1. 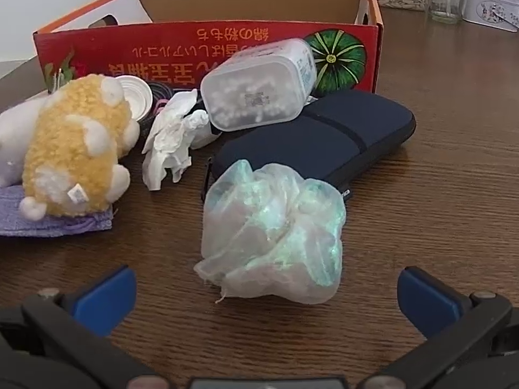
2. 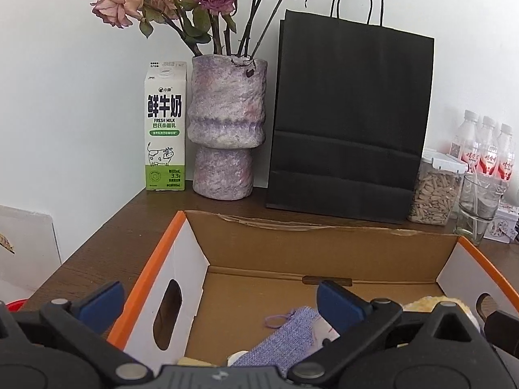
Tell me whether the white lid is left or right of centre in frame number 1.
Left.
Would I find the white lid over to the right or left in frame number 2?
Right.
